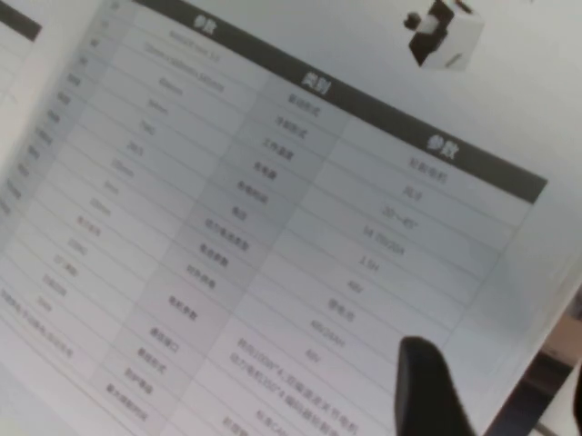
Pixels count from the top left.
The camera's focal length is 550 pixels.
farther from viewpoint point (211, 213) vs point (431, 206) - point (211, 213)
point (441, 186)-point (207, 221) closer to camera - point (441, 186)
point (157, 199) distance to camera - 20 cm
3D dist point (431, 206) to point (207, 221) - 8 cm
point (398, 50) camera distance - 18 cm
